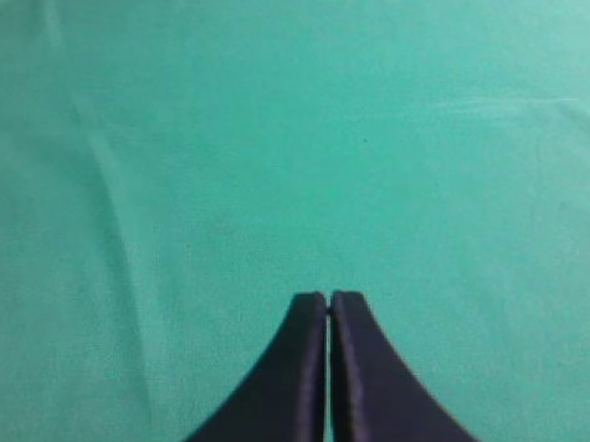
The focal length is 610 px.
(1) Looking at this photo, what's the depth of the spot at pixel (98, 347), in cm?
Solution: 28 cm.
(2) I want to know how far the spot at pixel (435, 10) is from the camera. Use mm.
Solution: 461 mm.
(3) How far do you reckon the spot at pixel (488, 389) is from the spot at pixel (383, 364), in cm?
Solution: 18 cm.
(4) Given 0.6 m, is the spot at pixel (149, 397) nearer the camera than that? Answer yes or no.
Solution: Yes.
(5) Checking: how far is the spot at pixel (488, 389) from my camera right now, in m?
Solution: 0.25 m.
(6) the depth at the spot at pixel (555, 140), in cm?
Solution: 35 cm.
